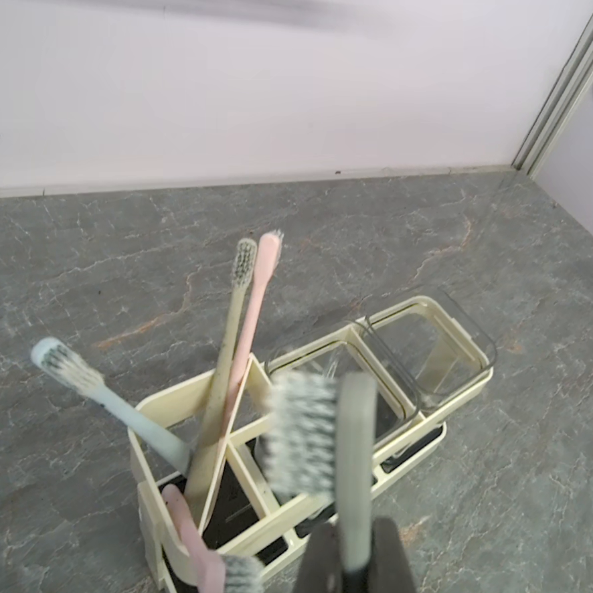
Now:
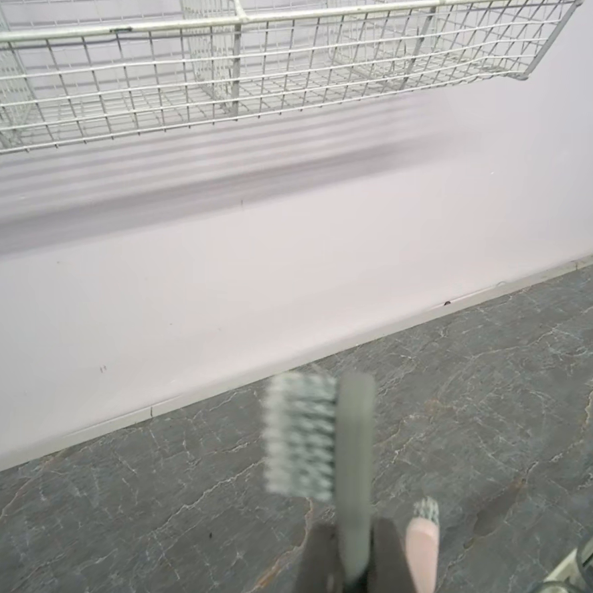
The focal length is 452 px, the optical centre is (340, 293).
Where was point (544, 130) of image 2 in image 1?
[451, 38]
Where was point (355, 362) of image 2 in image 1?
[247, 196]
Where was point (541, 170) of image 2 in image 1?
[441, 75]
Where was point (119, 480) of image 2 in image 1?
[12, 238]
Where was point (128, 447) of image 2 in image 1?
[21, 213]
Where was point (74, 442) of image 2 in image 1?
out of view
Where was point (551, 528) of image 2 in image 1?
hidden
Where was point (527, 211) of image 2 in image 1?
[421, 109]
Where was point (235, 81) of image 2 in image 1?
out of view
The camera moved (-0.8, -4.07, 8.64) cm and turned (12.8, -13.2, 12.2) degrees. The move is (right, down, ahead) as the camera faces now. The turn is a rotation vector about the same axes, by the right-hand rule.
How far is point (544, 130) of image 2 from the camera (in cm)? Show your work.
In image 1: (451, 38)
Lens distortion: small, but non-square pixels can throw off triangulation
Estimated depth ≈ 53.2 cm
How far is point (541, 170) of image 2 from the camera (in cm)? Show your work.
In image 1: (441, 75)
Lens distortion: small, but non-square pixels can throw off triangulation
Estimated depth ≈ 55.4 cm
